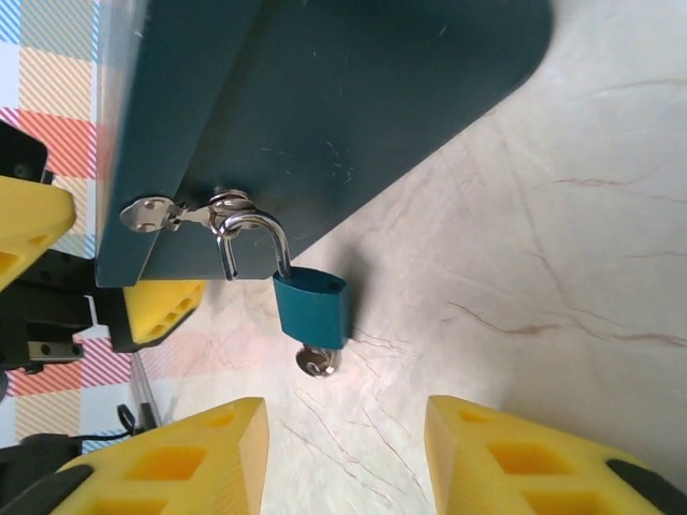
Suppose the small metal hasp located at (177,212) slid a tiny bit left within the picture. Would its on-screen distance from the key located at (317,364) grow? yes
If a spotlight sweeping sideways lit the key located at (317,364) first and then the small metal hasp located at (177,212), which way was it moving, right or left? left
